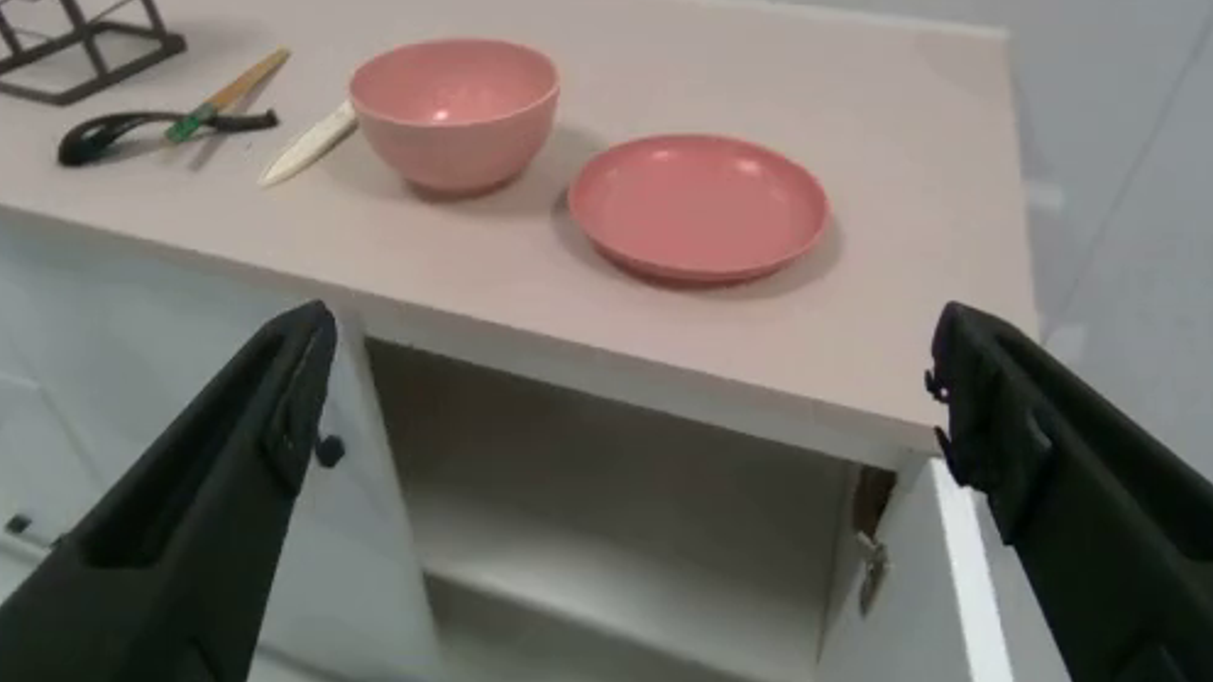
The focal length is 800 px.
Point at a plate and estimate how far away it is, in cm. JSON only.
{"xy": [700, 209], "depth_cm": 54.3}
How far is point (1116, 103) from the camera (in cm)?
80.4
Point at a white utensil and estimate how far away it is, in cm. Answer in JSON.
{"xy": [321, 138], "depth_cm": 59.9}
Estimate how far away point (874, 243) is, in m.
0.509
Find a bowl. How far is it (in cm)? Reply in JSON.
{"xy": [451, 94], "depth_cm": 58.7}
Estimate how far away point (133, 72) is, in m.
0.691
